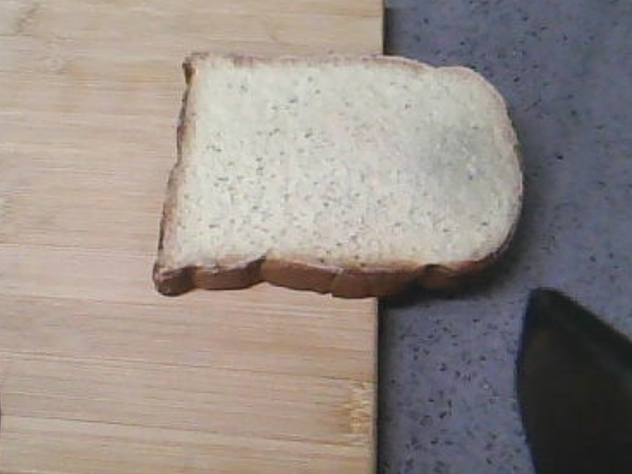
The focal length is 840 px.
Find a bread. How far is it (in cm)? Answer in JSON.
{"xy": [342, 176], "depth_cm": 33.4}
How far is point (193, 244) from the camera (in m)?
0.32
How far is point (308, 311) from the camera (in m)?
0.32
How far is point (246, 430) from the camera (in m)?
0.29
